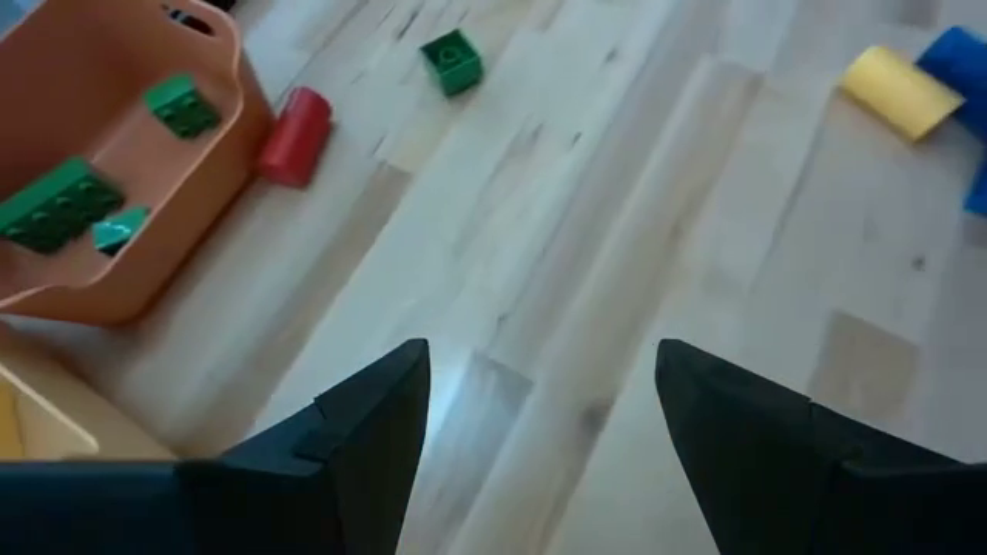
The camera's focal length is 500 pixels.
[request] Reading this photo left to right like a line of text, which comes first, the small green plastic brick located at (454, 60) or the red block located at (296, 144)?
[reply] The red block
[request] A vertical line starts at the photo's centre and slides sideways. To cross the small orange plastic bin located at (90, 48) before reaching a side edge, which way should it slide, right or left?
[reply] Left
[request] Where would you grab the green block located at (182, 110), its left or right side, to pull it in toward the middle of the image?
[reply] Right
